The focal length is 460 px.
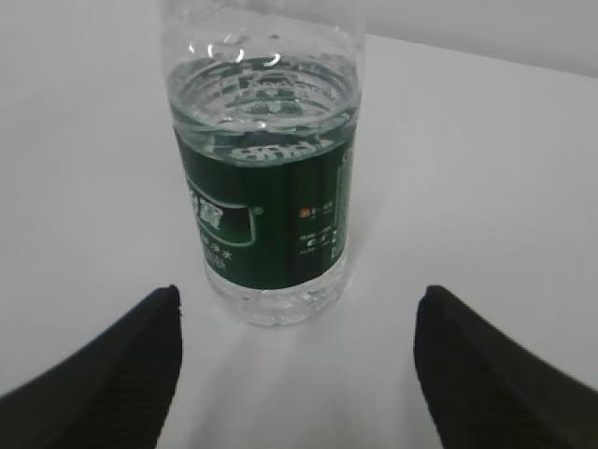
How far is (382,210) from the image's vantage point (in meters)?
0.23

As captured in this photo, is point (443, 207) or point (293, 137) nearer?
point (293, 137)

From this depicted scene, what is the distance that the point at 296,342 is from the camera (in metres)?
0.18

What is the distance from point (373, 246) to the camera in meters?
0.21

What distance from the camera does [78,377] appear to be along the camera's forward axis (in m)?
0.08

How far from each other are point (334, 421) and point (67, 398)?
0.341ft

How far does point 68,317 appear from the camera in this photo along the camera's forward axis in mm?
185

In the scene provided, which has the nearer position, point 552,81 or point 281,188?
point 281,188

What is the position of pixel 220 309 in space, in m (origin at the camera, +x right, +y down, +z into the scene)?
(-0.033, 0.042, 0.188)

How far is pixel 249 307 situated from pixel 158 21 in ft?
1.16

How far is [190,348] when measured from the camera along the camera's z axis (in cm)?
17.4

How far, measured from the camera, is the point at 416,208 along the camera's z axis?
0.24m

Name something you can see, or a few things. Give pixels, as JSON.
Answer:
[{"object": "capless Nongfu Spring water bottle", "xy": [267, 207]}]

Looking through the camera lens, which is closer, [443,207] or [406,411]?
[406,411]

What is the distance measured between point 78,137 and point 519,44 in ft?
1.12

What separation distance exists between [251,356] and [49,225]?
125 millimetres

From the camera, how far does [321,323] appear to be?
183 mm

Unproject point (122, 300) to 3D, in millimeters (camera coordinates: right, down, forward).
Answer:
(-74, 39, 191)
